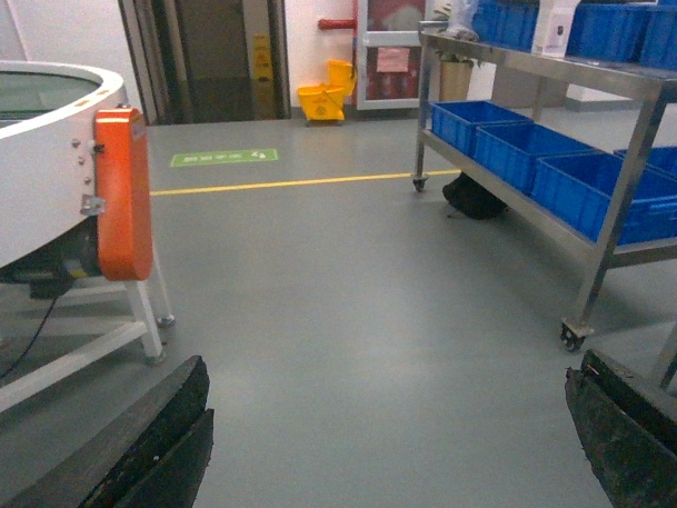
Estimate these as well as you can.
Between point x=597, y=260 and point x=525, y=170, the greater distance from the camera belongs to point x=525, y=170.
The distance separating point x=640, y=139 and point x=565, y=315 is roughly 78 cm.
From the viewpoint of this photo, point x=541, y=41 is 163 cm away.
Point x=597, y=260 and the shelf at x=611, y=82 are 52 cm apart.
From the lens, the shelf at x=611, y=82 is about 125 cm away.
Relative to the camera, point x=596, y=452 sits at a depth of 11 cm.
